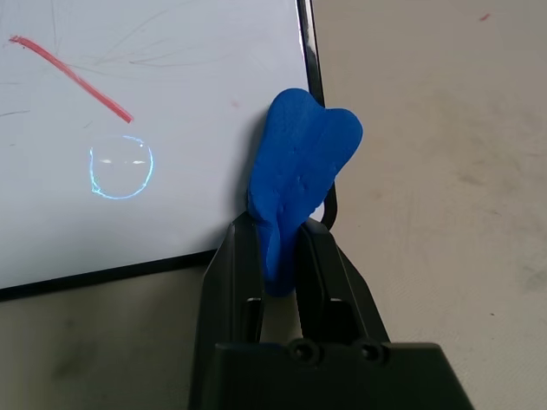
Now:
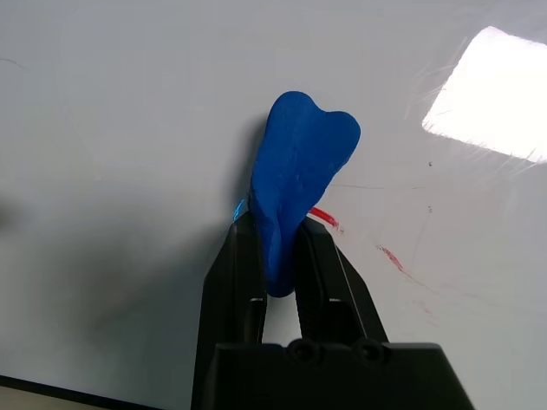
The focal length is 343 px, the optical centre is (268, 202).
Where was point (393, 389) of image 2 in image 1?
on the gripper
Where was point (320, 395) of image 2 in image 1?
on the gripper
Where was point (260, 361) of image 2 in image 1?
on the gripper
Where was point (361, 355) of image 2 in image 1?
on the gripper
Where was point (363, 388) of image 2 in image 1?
on the gripper
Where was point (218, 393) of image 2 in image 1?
on the gripper
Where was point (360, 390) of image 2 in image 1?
on the gripper
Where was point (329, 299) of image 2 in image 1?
on the gripper
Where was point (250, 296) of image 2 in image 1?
on the gripper
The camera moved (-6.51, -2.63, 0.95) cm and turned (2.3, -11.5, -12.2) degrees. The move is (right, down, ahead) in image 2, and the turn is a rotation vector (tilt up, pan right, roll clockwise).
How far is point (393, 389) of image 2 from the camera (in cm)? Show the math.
Same point in image 1: it moves with the camera, so can't triangulate
Estimated depth ≈ 5.6 cm
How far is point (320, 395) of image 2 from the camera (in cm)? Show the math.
Same point in image 1: it moves with the camera, so can't triangulate
Estimated depth ≈ 5.5 cm
